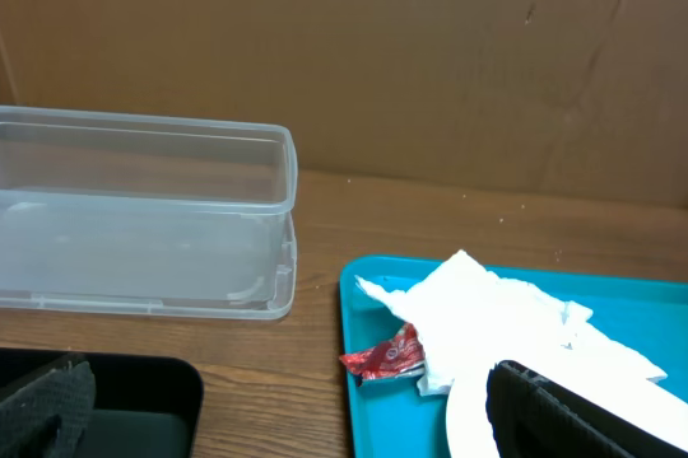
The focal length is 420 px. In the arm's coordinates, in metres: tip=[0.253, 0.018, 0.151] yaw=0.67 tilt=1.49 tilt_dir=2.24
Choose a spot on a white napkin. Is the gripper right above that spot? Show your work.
White napkin: at (483, 316)
Going straight down, the gripper lands: below the image
Gap right in the image ~ 0.168 m
Gap up in the image ~ 0.187 m
Image right, in the arm's axes = (cos(yaw), sin(yaw)) = (cos(0.67), sin(0.67)) = (0.784, 0.621)
Image up, in the arm's axes = (-sin(yaw), cos(yaw)) = (-0.621, 0.784)
Move = gap right * image right + gap up * image up = 0.168 * (0.784, 0.621) + 0.187 * (-0.621, 0.784) = (0.016, 0.251) m
Goal = tip + move = (0.253, 0.018) + (0.016, 0.251) = (0.269, 0.269) m
Length of the move = sqrt(0.016**2 + 0.251**2) = 0.252 m
Lined up (within 0.02 m)? 0.252 >= 0.02, so no
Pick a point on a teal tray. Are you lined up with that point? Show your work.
Teal tray: at (646, 311)
Going straight down, the gripper lands: below the image
Gap right in the image ~ 0.349 m
Gap up in the image ~ 0.231 m
Image right, in the arm's axes = (cos(yaw), sin(yaw)) = (cos(0.67), sin(0.67)) = (0.784, 0.621)
Image up, in the arm's axes = (-sin(yaw), cos(yaw)) = (-0.621, 0.784)
Move = gap right * image right + gap up * image up = 0.349 * (0.784, 0.621) + 0.231 * (-0.621, 0.784) = (0.130, 0.398) m
Goal = tip + move = (0.253, 0.018) + (0.130, 0.398) = (0.383, 0.416) m
Length of the move = sqrt(0.130**2 + 0.398**2) = 0.419 m
Lined up (within 0.02 m)? 0.419 >= 0.02, so no
